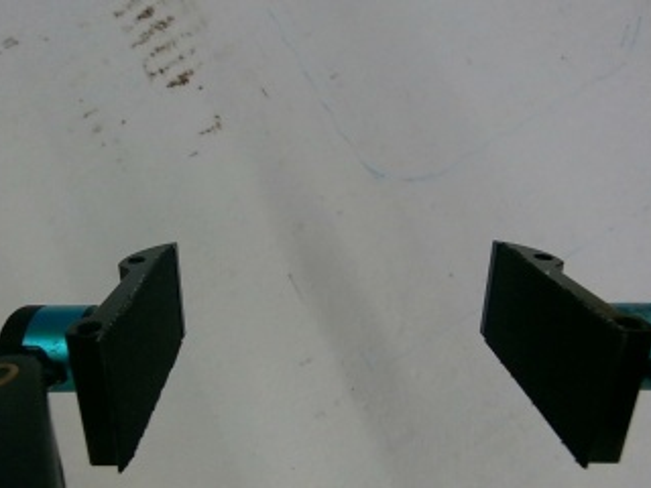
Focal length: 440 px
closer to viewer the spot at pixel x=462, y=147 vs the spot at pixel x=161, y=316: The spot at pixel x=161, y=316.
the spot at pixel x=161, y=316 distance from the spot at pixel x=430, y=163: 189mm.
the spot at pixel x=430, y=163 observed depth: 243mm.
